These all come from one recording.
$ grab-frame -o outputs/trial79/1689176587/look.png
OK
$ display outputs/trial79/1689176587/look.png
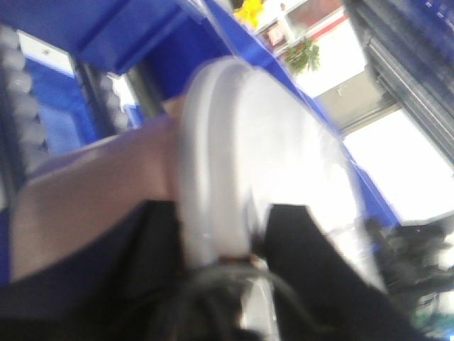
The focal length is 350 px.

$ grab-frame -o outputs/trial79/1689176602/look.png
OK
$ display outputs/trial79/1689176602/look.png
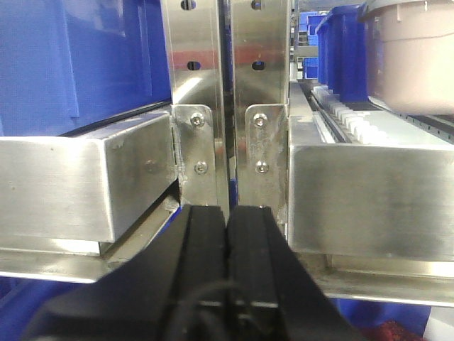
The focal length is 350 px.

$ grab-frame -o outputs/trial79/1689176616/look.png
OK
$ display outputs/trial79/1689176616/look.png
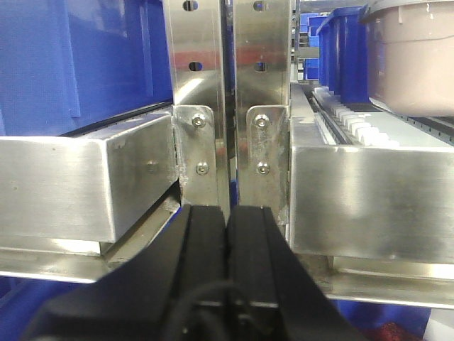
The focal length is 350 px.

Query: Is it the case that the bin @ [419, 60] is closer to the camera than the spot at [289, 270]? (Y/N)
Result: N
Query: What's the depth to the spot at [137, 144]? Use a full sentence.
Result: The depth of the spot at [137, 144] is 270 millimetres.
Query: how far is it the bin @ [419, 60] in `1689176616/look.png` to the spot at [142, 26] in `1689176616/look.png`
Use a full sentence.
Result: The segment joining the bin @ [419, 60] in `1689176616/look.png` and the spot at [142, 26] in `1689176616/look.png` has a length of 381 millimetres.
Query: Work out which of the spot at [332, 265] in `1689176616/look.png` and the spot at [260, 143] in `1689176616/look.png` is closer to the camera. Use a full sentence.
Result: Between the spot at [332, 265] in `1689176616/look.png` and the spot at [260, 143] in `1689176616/look.png`, the one closer to the camera is the spot at [332, 265] in `1689176616/look.png`.
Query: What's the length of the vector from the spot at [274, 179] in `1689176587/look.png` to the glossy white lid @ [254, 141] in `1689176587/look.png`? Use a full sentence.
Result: The segment joining the spot at [274, 179] in `1689176587/look.png` and the glossy white lid @ [254, 141] in `1689176587/look.png` has a length of 21 millimetres.
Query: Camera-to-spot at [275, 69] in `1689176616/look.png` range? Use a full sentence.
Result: The camera's distance to the spot at [275, 69] in `1689176616/look.png` comes out to 300 millimetres.
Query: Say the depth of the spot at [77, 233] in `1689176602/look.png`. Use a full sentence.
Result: The estimated depth of the spot at [77, 233] in `1689176602/look.png` from the camera is 231 millimetres.
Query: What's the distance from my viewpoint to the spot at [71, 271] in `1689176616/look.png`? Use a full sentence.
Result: Along the camera's viewing axis, the spot at [71, 271] in `1689176616/look.png` is 253 millimetres out.
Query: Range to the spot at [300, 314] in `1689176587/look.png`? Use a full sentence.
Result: From where the picture was taken, the spot at [300, 314] in `1689176587/look.png` is about 73 millimetres away.
